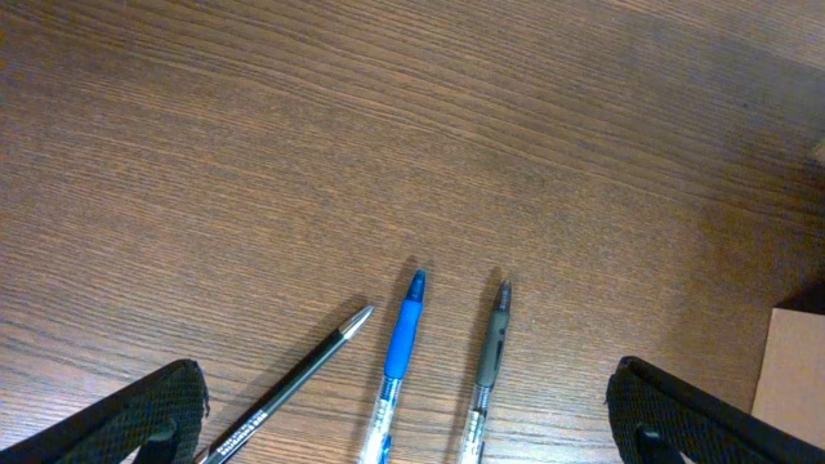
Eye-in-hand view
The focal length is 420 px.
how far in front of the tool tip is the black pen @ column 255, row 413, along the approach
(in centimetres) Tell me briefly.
7.6 cm in the pointing direction.

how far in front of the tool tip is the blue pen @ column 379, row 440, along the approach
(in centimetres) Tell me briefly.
7.7 cm in the pointing direction.

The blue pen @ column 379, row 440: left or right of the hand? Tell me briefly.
Hmm, left.

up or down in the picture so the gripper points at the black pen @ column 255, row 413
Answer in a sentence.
Move down in the image.

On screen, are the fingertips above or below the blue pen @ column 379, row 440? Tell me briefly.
In the image, the fingertips are above the blue pen @ column 379, row 440.

